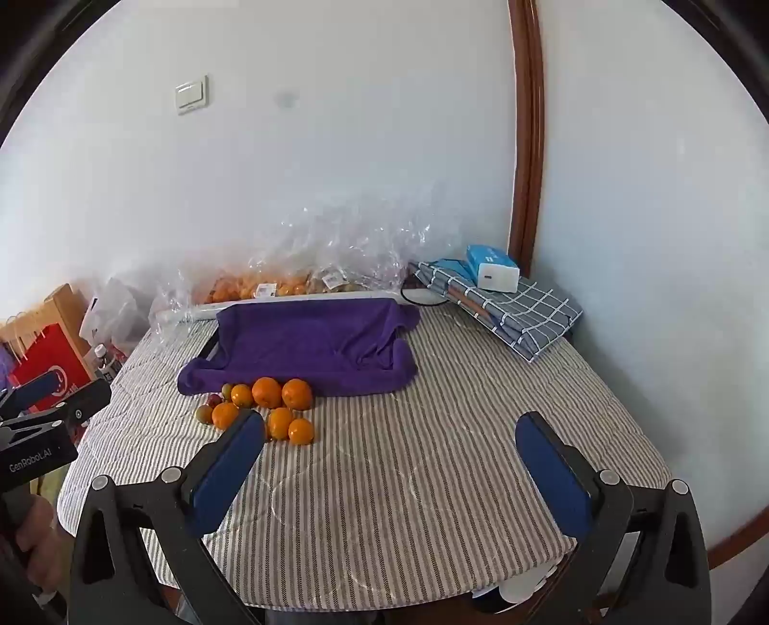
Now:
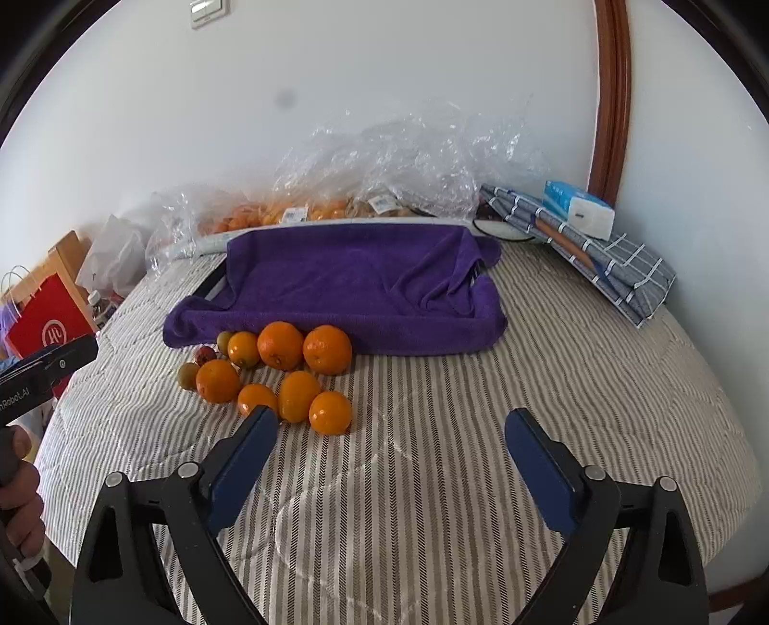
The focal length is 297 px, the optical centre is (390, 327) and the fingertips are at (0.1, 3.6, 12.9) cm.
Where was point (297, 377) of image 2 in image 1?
[278, 411]
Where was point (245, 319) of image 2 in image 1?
[240, 375]
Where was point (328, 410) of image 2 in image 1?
[299, 429]
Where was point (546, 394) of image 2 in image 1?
[440, 416]
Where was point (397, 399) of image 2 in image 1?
[341, 422]
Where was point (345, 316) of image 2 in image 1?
[307, 372]
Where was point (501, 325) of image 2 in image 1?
[411, 373]
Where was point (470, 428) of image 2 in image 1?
[386, 437]
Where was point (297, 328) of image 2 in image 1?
[277, 381]
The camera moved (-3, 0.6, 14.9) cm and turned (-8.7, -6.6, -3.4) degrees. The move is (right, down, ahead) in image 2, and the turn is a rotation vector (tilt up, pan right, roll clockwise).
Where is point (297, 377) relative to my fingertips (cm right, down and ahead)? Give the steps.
Match in image 1: (278, 411)
Lens distortion: too large to triangulate
Estimated depth: about 21.7 cm
Right of the camera: about -7.1 cm
Down from the camera: about 3.9 cm
From the fingertips = (right, down, depth) - fingertips = (-7.1, 3.9, 21.7) - (0.1, 3.6, 12.9) = (-7.2, 0.3, 8.8) cm
Between the fingers? no
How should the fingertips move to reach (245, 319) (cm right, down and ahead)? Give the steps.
Match in image 1: (240, 375)
Lens distortion: too large to triangulate
Estimated depth: about 26.0 cm
Right of the camera: about -13.9 cm
Down from the camera: about -0.7 cm
From the fingertips = (right, down, depth) - fingertips = (-13.9, -0.7, 26.0) - (0.1, 3.6, 12.9) = (-14.0, -4.3, 13.1) cm
Between the fingers? no
